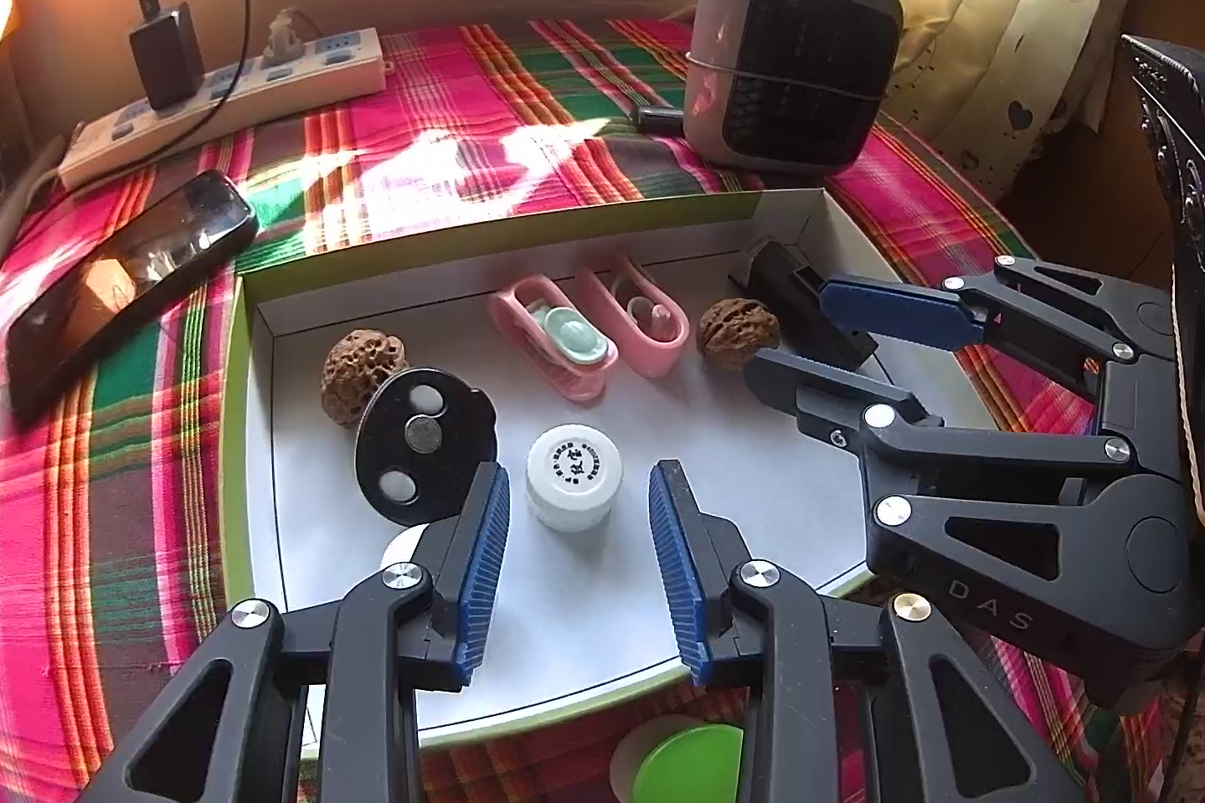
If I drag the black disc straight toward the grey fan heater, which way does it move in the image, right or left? Right
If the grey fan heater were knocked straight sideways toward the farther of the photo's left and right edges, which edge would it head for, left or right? Left
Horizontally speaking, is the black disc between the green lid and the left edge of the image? Yes
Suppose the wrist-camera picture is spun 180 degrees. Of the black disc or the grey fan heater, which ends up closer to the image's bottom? The grey fan heater
